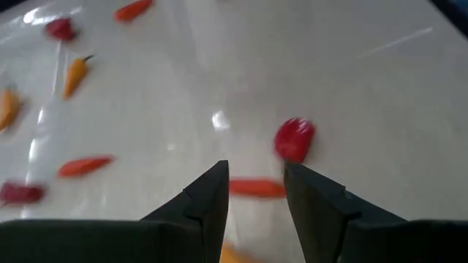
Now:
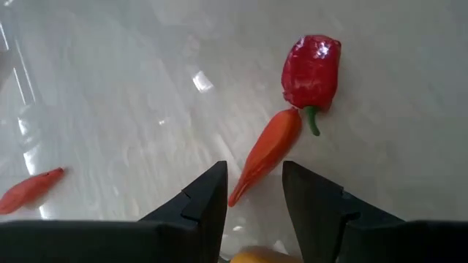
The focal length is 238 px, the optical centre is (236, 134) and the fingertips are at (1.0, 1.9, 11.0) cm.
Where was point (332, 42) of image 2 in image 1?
[310, 125]
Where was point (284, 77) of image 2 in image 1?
[276, 138]
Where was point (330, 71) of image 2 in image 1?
[305, 142]
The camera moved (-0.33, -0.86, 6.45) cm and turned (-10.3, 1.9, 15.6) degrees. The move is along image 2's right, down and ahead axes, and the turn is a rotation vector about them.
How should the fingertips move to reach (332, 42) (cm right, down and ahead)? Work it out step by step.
Match in image 1: (310, 125)
Lens distortion: small
Without the rotation = (310, 125) rotated by (10.3, -1.9, -15.6) degrees = (293, 63)
Parallax in x = 293 - 332 = -39 px
Pixels from centre = 293 - 236 = 57 px
Depth = (focal length * move right - pixels from centre * move ahead) / parallax = (238 * (-0.33) - 57 * 6.45) / (-39) = (-78.54 - 367.65) / (-39) = -446.19 / (-39) = 11.4 cm
Right of the camera = (x - centre x) * depth / focal length = (332 - 236) * 11.4 / 238 = 4.6 cm
Down from the camera = (y - centre y) * depth / focal length = (42 - 134) * 11.4 / 238 = -4.4 cm
From the fingertips = (right, down, depth) - fingertips = (4.6, -4.4, 11.4) - (1.0, 1.9, 11.0) = (3.6, -6.3, 0.4) cm
If I closed now, would that point be between the fingertips? no
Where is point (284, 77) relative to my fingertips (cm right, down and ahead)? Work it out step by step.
Match in image 1: (276, 138)
Lens distortion: small
Without the rotation = (276, 138) rotated by (10.3, -1.9, -15.6) degrees = (262, 85)
Parallax in x = 262 - 284 = -22 px
Pixels from centre = 262 - 236 = 26 px
Depth = (focal length * move right - pixels from centre * move ahead) / parallax = (238 * (-0.33) - 26 * 6.45) / (-22) = (-78.54 - 167.7) / (-22) = -246.24 / (-22) = 11.2 cm
Right of the camera = (x - centre x) * depth / focal length = (284 - 236) * 11.2 / 238 = 2.3 cm
Down from the camera = (y - centre y) * depth / focal length = (77 - 134) * 11.2 / 238 = -2.7 cm
From the fingertips = (right, down, depth) - fingertips = (2.3, -2.7, 11.2) - (1.0, 1.9, 11.0) = (1.3, -4.6, 0.2) cm
If I closed now, would that point be between the fingertips? no
